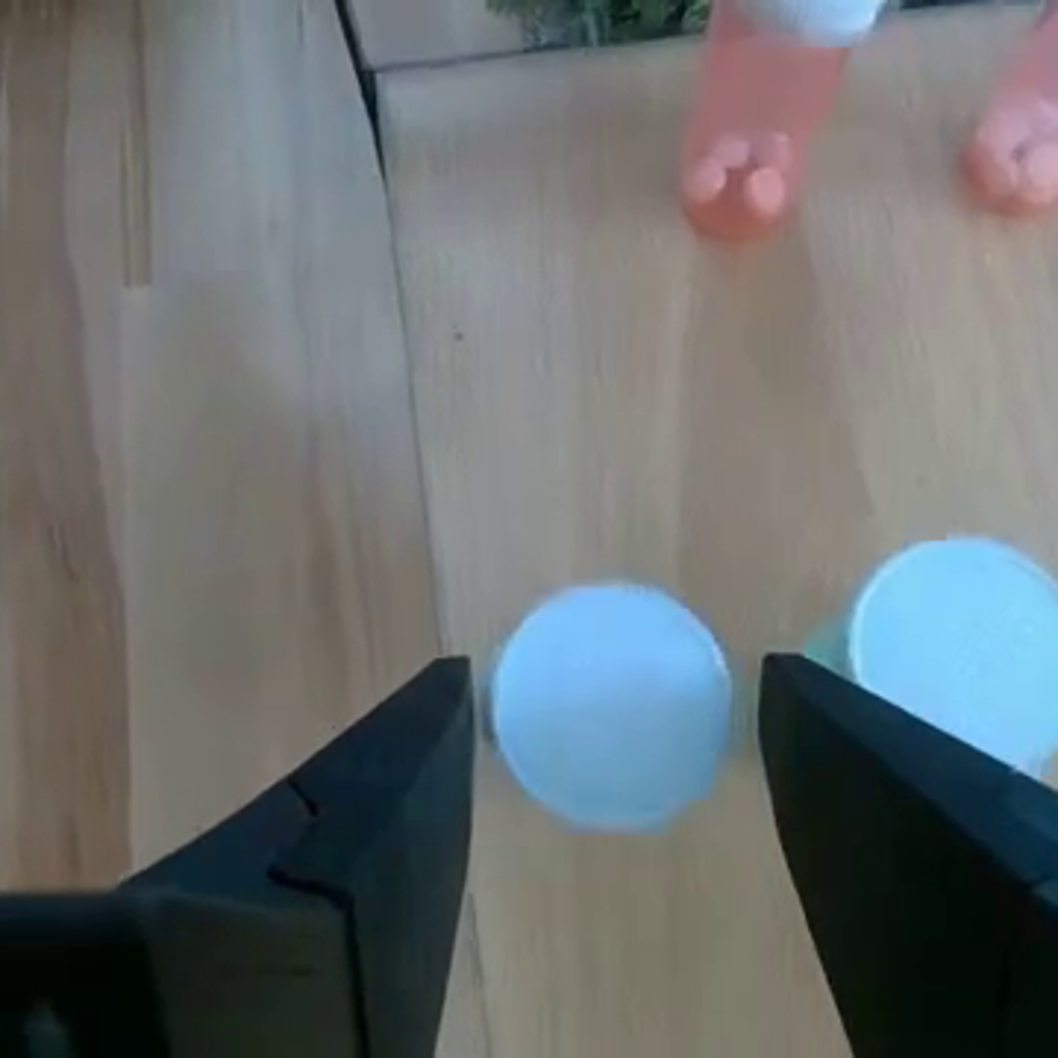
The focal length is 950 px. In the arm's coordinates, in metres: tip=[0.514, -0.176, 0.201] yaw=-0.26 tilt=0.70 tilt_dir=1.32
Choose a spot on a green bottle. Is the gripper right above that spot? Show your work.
Green bottle: pixel (609, 706)
Where the gripper would land: (632, 691)
Offset right in the picture ≈ -0.002 m
Offset up in the picture ≈ -0.003 m
Picture right, in the arm's axes = (cos(yaw), sin(yaw)) = (cos(-0.26), sin(-0.26)) = (0.966, -0.257)
Picture up, in the arm's axes = (-sin(yaw), cos(yaw)) = (0.257, 0.966)
Move = offset right × picture right + offset up × picture up = -0.002 × (0.966, -0.257) + (-0.003) × (0.257, 0.966) = (-0.003, -0.002) m
Target = tip + move = (0.514, -0.176) + (-0.003, -0.002) = (0.511, -0.178) m
Length of the move = √((-0.003)² + (-0.002)²) = 0.004 m
Lined up (within 0.02 m)? 0.004 < 0.02, so yes
